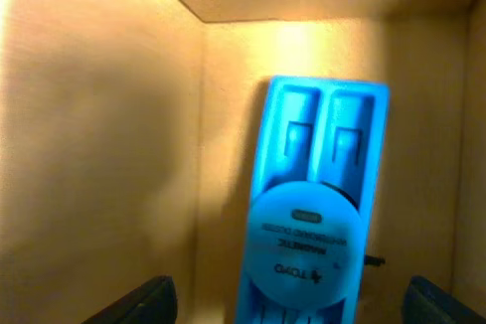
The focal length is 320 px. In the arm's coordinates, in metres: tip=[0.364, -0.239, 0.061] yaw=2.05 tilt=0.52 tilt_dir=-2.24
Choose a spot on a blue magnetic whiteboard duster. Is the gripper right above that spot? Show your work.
Blue magnetic whiteboard duster: at (320, 140)
Going straight down, the gripper lands at: (304, 262)
Offset right in the picture ≈ 0.006 m
Offset up in the picture ≈ 0.051 m
Picture right, in the arm's axes = (cos(yaw), sin(yaw)) = (cos(2.05), sin(2.05)) = (-0.461, 0.887)
Picture up, in the arm's axes = (-sin(yaw), cos(yaw)) = (-0.887, -0.461)
Move = offset right · picture right + offset up · picture up = 0.006 · (-0.461, 0.887) + 0.051 · (-0.887, -0.461) = (-0.048, -0.018) m
Goal = tip + move = (0.364, -0.239) + (-0.048, -0.018) = (0.316, -0.257) m
Length of the move = √((-0.048)² + (-0.018)²) = 0.051 m
Lined up (within 0.02 m)? 0.051 ≥ 0.02, so no
